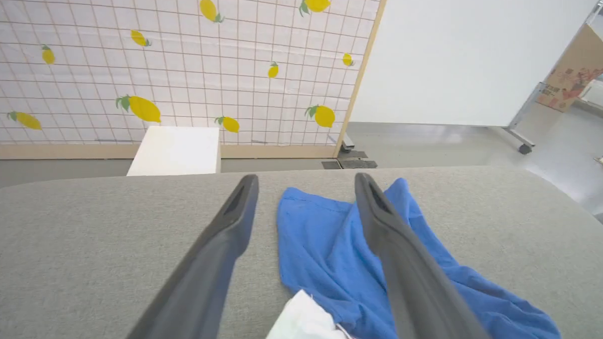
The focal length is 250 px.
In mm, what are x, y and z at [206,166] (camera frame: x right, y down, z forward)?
(-272, -8, 689)

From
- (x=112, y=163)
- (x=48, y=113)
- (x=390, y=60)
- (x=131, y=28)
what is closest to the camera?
(x=131, y=28)

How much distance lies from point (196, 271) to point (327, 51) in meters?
0.793

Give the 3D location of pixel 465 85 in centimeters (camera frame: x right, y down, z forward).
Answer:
(81.6, -42.1, 119.2)

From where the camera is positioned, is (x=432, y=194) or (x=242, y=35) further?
(x=242, y=35)

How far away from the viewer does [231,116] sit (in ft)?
2.689

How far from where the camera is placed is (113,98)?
69.4 centimetres

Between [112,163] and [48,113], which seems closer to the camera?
[48,113]

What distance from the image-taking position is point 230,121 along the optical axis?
0.835m

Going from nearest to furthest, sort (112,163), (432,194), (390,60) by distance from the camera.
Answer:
(432,194) < (112,163) < (390,60)

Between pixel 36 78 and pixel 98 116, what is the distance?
169 millimetres

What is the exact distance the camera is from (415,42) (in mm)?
984

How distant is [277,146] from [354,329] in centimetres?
78.7

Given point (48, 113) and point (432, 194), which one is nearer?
point (432, 194)

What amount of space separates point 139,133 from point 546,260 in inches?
40.87

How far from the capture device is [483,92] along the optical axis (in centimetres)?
125.2

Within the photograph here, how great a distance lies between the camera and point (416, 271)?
0.207ft

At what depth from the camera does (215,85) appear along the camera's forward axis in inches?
28.99

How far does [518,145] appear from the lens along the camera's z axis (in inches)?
58.70

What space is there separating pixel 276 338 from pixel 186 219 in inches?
7.27

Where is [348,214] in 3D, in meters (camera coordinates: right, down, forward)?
(0.064, 0.060, 0.331)

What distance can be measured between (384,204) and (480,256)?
35.5 cm

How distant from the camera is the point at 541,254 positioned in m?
0.362
